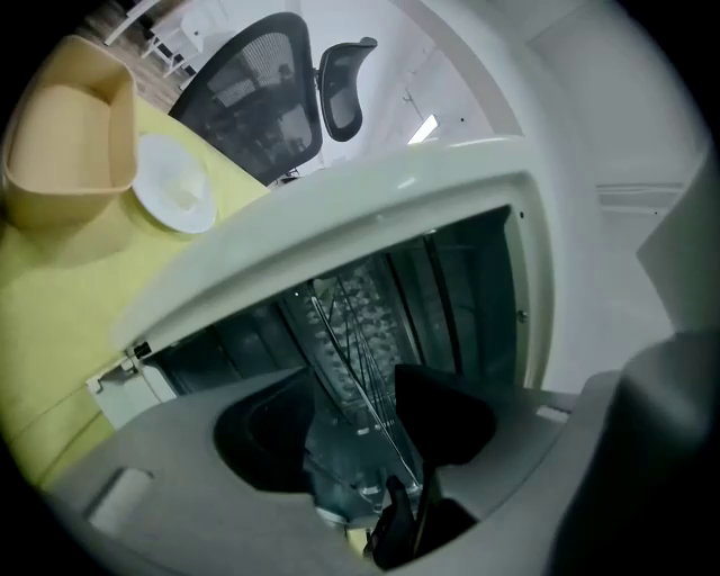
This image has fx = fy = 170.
I'd like to know which is nearer the camera: the spot at (290,219) or the spot at (298,153).
the spot at (290,219)
Which of the spot at (277,218) and the spot at (219,177) is the camera farther from?
the spot at (219,177)
The spot at (288,213) to the spot at (219,177), how far (inches)?
15.2 inches
